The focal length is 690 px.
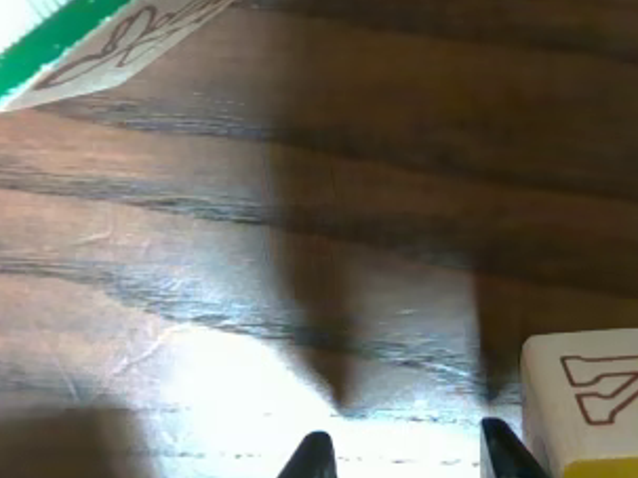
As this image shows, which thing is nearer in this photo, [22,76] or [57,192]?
[22,76]

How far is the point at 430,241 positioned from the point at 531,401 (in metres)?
0.026

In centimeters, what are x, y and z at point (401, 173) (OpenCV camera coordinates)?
(1.2, -0.9, 9.4)

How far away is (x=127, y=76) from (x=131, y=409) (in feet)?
0.172

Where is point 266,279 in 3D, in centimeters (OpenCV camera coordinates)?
(-0.7, 0.6, 10.2)

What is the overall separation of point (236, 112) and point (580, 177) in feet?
0.157

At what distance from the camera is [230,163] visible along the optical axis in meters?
0.097

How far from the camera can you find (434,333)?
100 millimetres

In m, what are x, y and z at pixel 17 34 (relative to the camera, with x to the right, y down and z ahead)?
(-0.027, -0.019, 0.065)

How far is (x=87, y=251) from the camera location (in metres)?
0.105

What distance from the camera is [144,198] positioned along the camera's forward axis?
101 millimetres

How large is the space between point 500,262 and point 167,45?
54mm

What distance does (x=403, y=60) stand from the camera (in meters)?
0.089

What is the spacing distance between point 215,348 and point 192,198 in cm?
2.4

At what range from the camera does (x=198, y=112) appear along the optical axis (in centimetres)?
9.6

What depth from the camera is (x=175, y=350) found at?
108 mm

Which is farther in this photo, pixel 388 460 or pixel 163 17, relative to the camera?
pixel 388 460

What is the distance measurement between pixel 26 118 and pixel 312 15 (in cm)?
4.3

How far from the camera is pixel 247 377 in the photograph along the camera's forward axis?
0.352 ft

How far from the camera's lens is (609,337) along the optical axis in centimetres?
9.3
